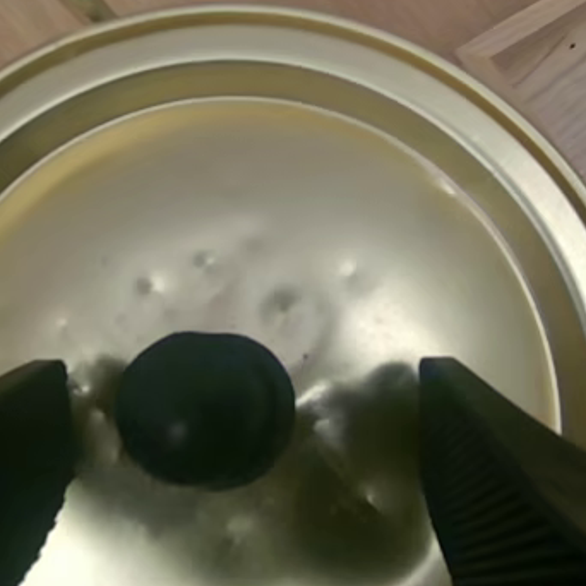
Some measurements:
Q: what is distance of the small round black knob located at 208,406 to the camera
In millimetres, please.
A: 101
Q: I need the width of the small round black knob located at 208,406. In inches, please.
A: 1.2
